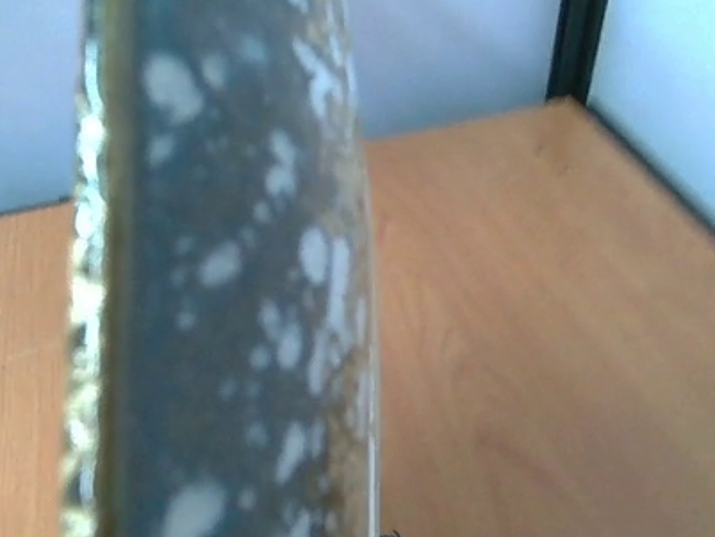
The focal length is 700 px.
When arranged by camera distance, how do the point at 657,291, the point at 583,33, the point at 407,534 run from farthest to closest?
the point at 583,33, the point at 657,291, the point at 407,534

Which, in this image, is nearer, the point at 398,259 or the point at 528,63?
the point at 398,259

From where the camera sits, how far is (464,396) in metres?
0.399

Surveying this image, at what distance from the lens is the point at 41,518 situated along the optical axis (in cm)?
34.8

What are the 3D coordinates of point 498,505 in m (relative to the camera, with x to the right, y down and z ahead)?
(0.070, 0.119, 0.347)

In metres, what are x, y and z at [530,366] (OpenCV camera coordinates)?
(0.100, 0.058, 0.414)

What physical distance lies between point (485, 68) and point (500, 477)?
1.374ft

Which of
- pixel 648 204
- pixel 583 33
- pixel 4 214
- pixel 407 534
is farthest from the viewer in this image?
pixel 583 33

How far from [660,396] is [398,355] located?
0.482 ft

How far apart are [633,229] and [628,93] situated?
0.524ft

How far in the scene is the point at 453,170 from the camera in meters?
0.567

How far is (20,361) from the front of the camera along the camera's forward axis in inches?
17.07

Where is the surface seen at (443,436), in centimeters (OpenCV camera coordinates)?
(4.6, 9.1, 37.9)

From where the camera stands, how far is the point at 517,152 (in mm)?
582

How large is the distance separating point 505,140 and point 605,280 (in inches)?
6.96

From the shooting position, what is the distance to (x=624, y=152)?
57.5 centimetres

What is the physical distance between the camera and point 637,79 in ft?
1.947

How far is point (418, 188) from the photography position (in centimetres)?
55.3

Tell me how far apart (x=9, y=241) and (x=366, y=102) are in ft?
1.080

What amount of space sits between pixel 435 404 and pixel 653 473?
0.116 metres

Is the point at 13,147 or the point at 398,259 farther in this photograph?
the point at 13,147

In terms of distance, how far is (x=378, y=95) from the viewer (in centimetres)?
64.7

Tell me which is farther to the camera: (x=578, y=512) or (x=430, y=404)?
(x=430, y=404)
